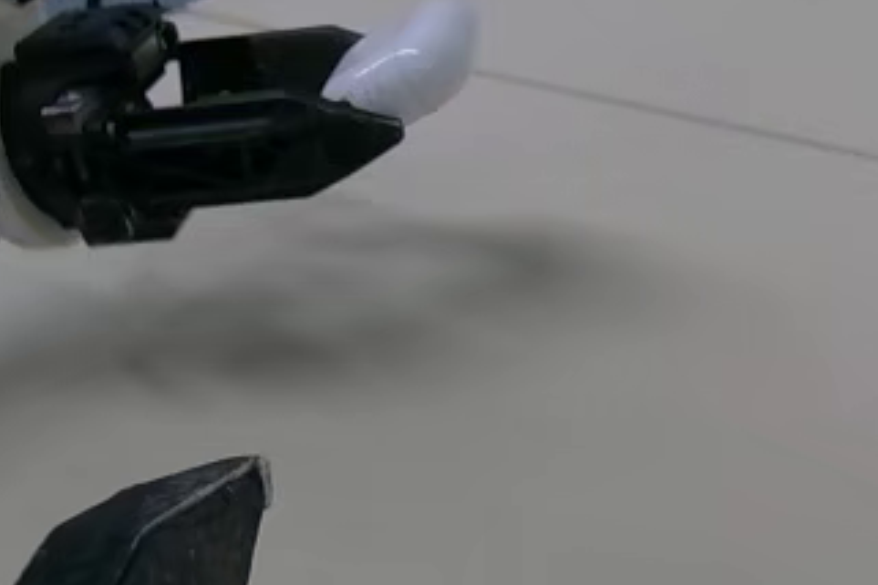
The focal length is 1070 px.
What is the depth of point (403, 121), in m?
0.292
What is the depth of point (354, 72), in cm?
28.9
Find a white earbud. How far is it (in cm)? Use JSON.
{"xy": [411, 66], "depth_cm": 28.4}
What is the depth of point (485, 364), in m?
0.317
